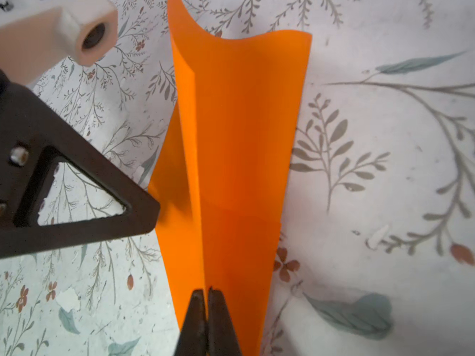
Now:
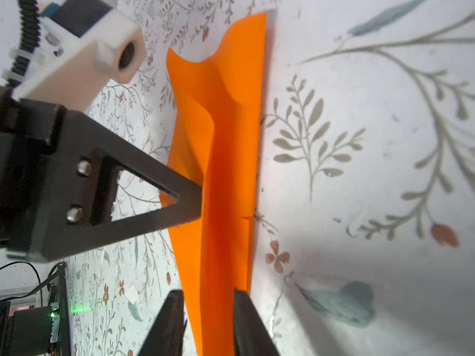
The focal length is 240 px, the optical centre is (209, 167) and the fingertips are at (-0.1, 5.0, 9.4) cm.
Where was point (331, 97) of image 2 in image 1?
[356, 120]
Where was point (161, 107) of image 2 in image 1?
[148, 95]
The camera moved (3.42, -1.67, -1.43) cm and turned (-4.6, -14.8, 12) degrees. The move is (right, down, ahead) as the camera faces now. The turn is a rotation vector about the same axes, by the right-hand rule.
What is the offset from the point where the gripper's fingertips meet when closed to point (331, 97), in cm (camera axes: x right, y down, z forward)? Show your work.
In image 1: (356, 120)
Lens distortion: small
Without the rotation = (356, 120) rotated by (4.6, 14.8, -12) degrees = (445, 41)
Parallax in x = 445 - 331 = 114 px
Pixels from centre = 445 - 209 = 236 px
Depth = (focal length * move right - pixels from centre * move ahead) / parallax = (240 * 3.42 - 236 * (-1.43)) / 114 = (820.8 - (-337.48)) / 114 = 1158.28 / 114 = 10.2 cm
Right of the camera ~ 5.2 cm
Down from the camera ~ -2.8 cm
From the fingertips = (right, down, depth) - fingertips = (5.2, -2.8, 10.2) - (-0.1, 5.0, 9.4) = (5.3, -7.8, 0.8) cm
Between the fingers? no
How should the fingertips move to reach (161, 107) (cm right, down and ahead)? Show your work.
In image 1: (148, 95)
Lens distortion: small
Without the rotation = (148, 95) rotated by (4.6, 14.8, -12) degrees = (195, 85)
Parallax in x = 195 - 161 = 34 px
Pixels from centre = 195 - 209 = -14 px
Depth = (focal length * move right - pixels from centre * move ahead) / parallax = (240 * 3.42 - (-14) * (-1.43)) / 34 = (820.8 - 20.02) / 34 = 800.78 / 34 = 23.6 cm
Right of the camera ~ -4.7 cm
Down from the camera ~ -5.5 cm
From the fingertips = (right, down, depth) - fingertips = (-4.7, -5.5, 23.6) - (-0.1, 5.0, 9.4) = (-4.6, -10.5, 14.2) cm
Between the fingers? no
